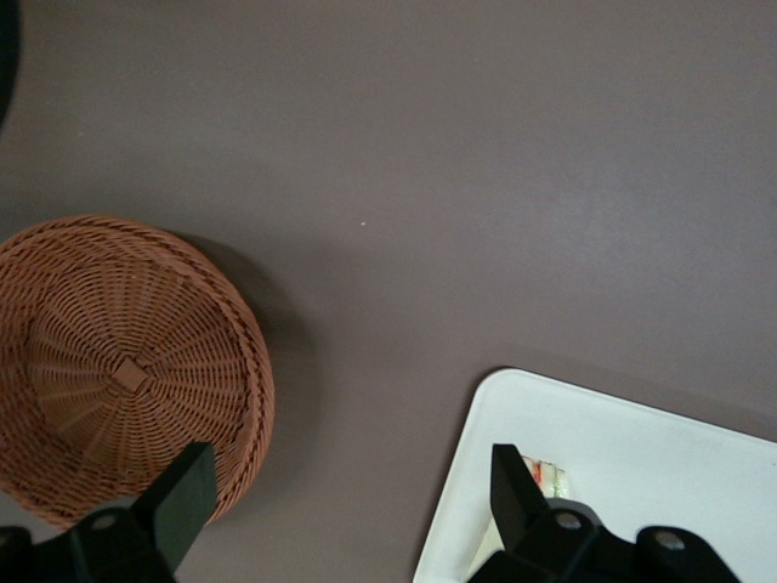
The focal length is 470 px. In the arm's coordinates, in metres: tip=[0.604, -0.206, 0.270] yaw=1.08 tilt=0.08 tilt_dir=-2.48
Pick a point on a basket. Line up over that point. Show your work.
Basket: at (134, 352)
Spot straight below the gripper: (397, 316)
Error right in the image ≈ -0.243 m
Error up in the image ≈ -0.033 m
Image right, in the arm's axes = (cos(yaw), sin(yaw)) = (cos(1.08), sin(1.08)) = (0.471, 0.882)
Image up, in the arm's axes = (-sin(yaw), cos(yaw)) = (-0.882, 0.471)
Move = error right × image right + error up × image up = -0.243 × (0.471, 0.882) + (-0.033) × (-0.882, 0.471) = (-0.085, -0.230) m
New position = tip + move = (0.604, -0.206) + (-0.085, -0.230) = (0.519, -0.436) m
Length of the move = √((-0.085)² + (-0.230)²) = 0.245 m
Lined up already (within 0.02 m)? 0.245 ≥ 0.02, so no
